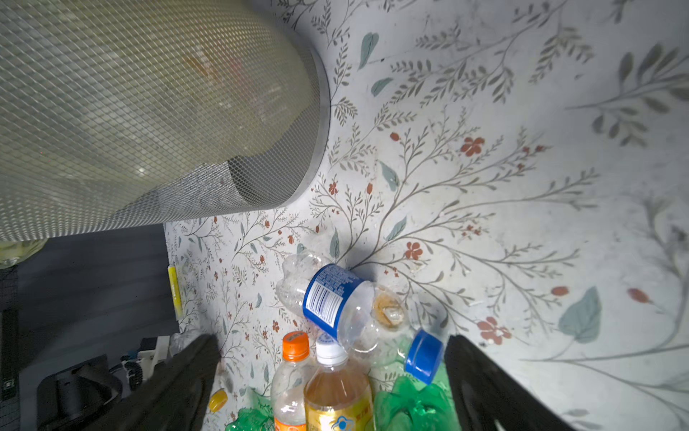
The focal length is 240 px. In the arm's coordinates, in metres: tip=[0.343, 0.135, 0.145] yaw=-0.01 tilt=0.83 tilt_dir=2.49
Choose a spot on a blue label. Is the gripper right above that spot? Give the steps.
Blue label: at (333, 283)
Where the gripper would land: (444, 278)
Gap right in the picture ≈ -0.079 m
Gap up in the picture ≈ -0.010 m
Picture right, in the arm's axes = (cos(yaw), sin(yaw)) = (cos(-0.01), sin(-0.01)) = (1.000, -0.010)
Picture up, in the arm's axes = (-sin(yaw), cos(yaw)) = (0.010, 1.000)
Move = gap right · picture right + gap up · picture up = -0.079 · (1.000, -0.010) + (-0.010) · (0.010, 1.000) = (-0.079, -0.009) m
Goal = tip + move = (0.343, 0.135) + (-0.079, -0.009) = (0.264, 0.126) m
Length of the move = √((-0.079)² + (-0.009)²) = 0.080 m
Lined up (within 0.02 m)? 0.080 ≥ 0.02, so no
